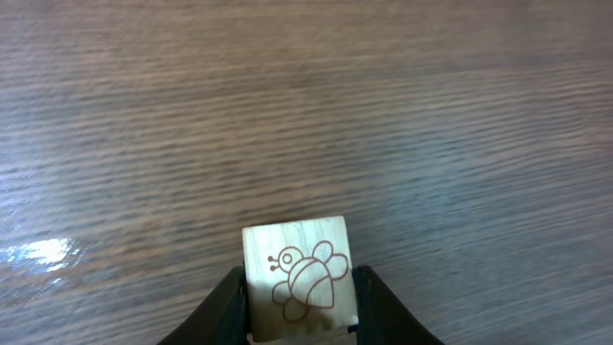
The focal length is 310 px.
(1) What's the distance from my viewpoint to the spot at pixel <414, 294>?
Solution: 13.4 cm
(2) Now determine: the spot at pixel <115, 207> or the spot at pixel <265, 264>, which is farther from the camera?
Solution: the spot at pixel <115, 207>
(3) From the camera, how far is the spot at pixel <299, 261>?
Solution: 8.7 cm
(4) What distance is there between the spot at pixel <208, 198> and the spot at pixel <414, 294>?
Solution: 9.5 cm
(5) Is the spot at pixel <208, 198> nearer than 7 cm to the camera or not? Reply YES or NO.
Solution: NO
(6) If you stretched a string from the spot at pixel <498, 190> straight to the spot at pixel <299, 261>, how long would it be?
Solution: 11.4 cm
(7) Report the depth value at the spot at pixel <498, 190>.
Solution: 14.9 cm
